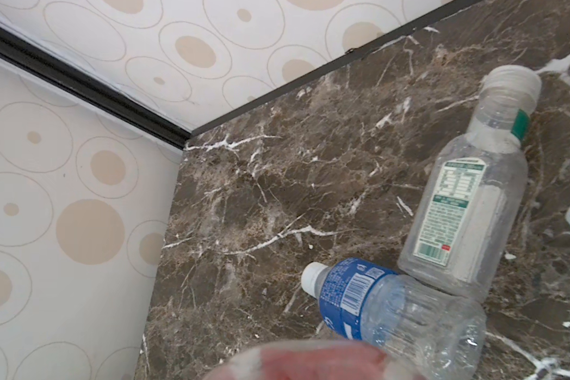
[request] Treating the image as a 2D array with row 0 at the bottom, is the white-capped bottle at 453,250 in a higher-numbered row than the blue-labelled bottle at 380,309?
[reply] yes
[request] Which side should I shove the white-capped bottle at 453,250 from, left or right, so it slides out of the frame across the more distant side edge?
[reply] right
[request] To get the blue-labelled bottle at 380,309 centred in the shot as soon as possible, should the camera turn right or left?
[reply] right
